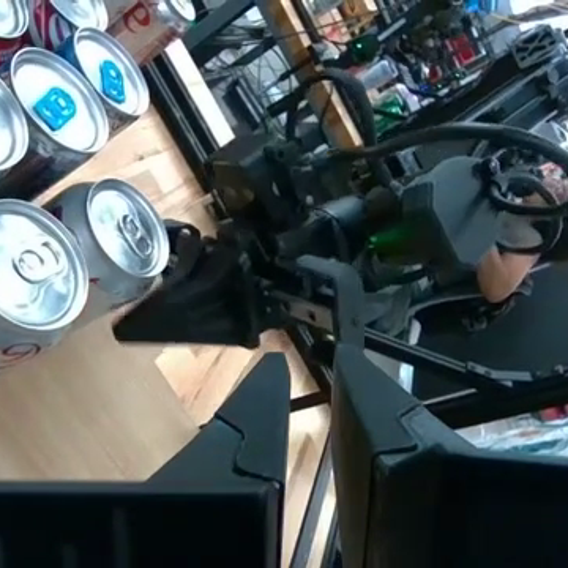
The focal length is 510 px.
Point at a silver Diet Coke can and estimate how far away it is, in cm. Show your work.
Position in the image: (106, 212)
Endpoints: (96, 182), (128, 301)
Apparent size = sqrt((128 - 96)^2 + (301 - 182)^2) = 123 px
Physical size ≈ 6.0 cm
Distance from the camera = focal length * physical size / apparent size = 510 * 6.0 / 123 = 24.9 cm
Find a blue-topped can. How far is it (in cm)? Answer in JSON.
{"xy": [92, 49], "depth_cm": 26.7}
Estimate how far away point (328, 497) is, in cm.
64.5
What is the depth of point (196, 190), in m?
0.670
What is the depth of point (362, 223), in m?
0.321
